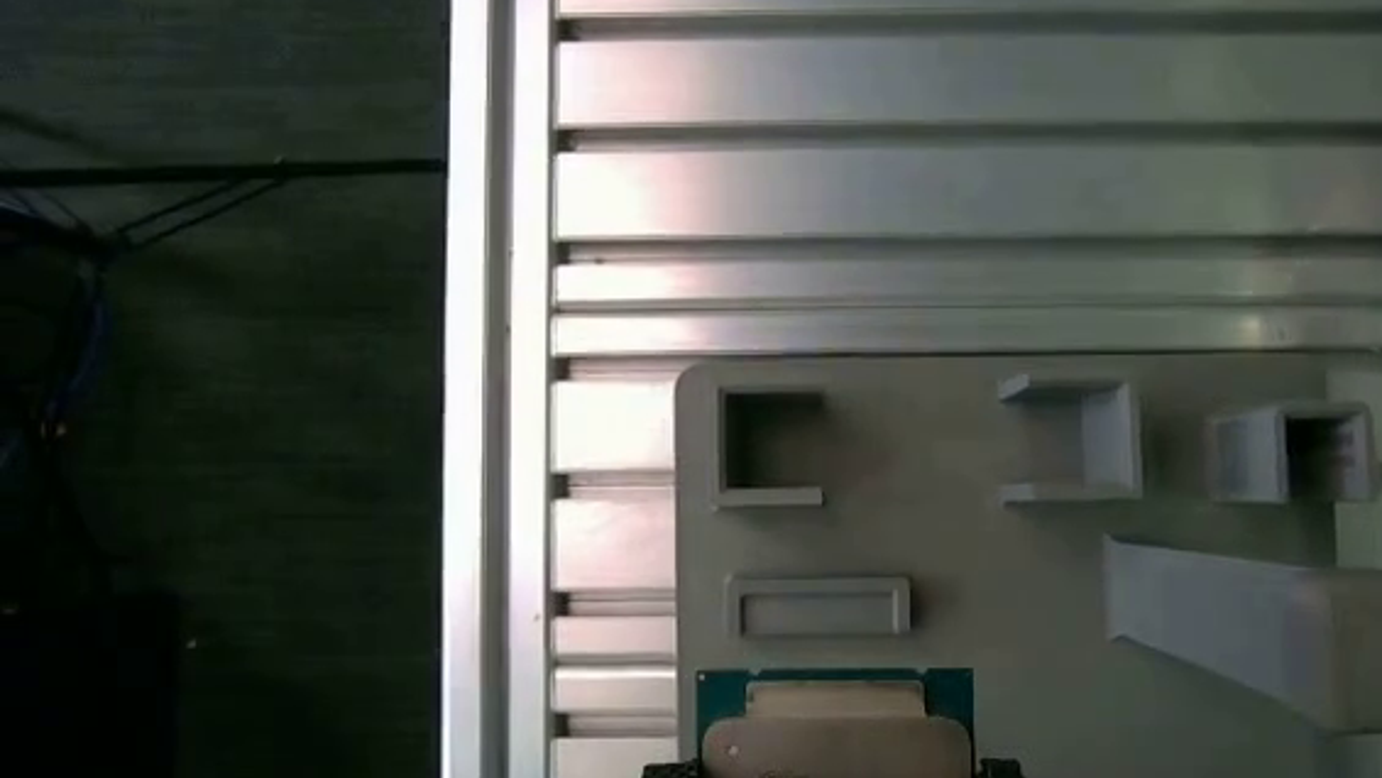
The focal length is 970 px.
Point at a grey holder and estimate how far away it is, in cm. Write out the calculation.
Position in the image: (1280, 451)
Opposite edges: (1209, 454), (1371, 450)
Apparent size = sqrt((1371 - 1209)^2 + (454 - 450)^2) = 162 px
Actual size: about 4.7 cm
Distance = focal length * actual size / apparent size = 970 * 4.7 / 162 = 28.1 cm
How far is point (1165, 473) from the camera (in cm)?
32.1
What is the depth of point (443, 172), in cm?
119.9
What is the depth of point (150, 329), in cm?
119.0
